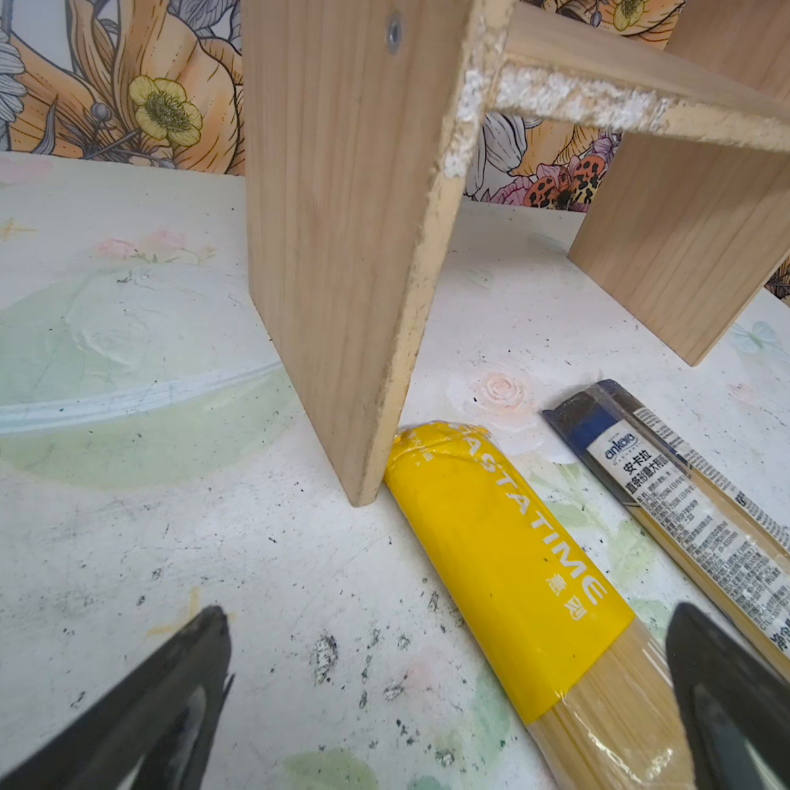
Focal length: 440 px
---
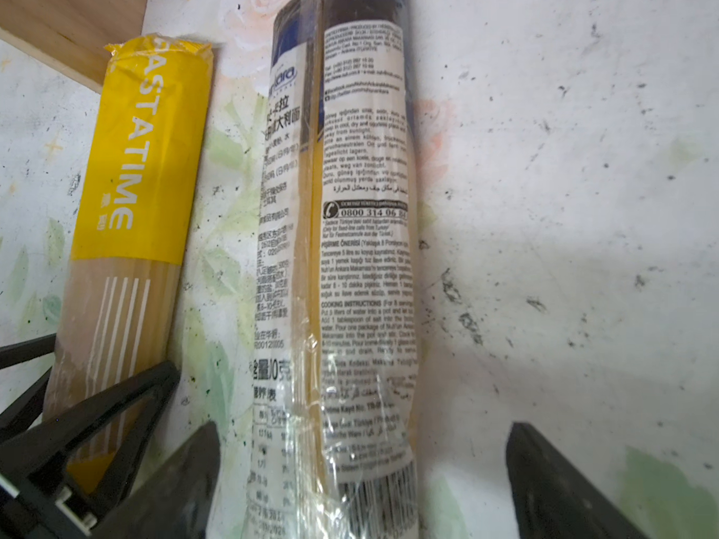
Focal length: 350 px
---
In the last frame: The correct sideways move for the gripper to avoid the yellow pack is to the right.
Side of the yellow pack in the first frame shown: right.
